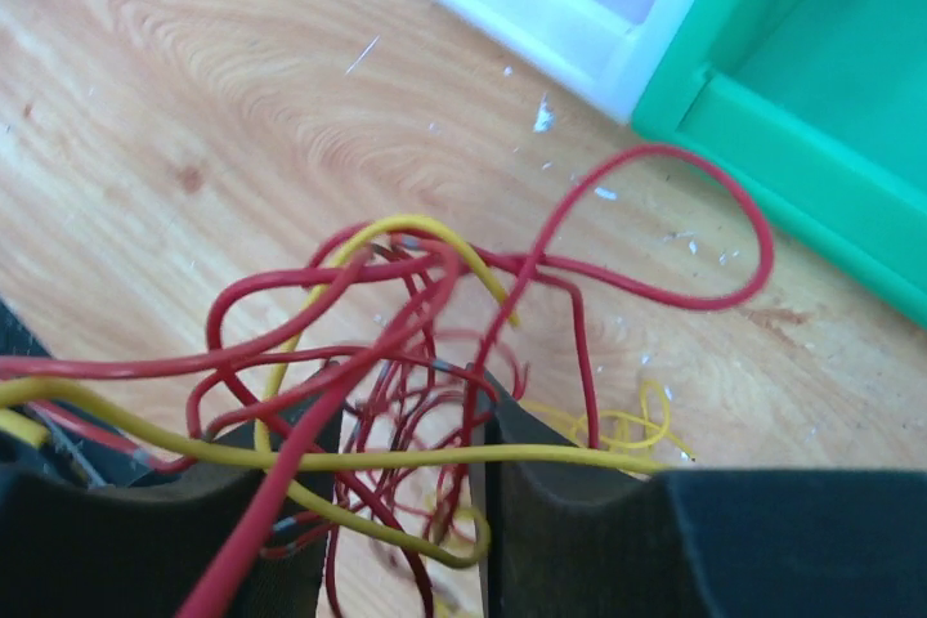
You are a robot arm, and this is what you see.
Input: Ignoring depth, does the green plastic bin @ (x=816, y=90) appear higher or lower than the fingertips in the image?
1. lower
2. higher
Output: 2
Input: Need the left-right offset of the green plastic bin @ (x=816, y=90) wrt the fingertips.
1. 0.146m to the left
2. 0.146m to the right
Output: 2
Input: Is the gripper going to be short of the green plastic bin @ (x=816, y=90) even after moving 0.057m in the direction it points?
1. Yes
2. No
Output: 1
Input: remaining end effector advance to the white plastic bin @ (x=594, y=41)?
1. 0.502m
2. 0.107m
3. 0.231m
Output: 2
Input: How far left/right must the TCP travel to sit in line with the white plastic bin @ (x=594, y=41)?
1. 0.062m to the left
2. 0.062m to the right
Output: 2
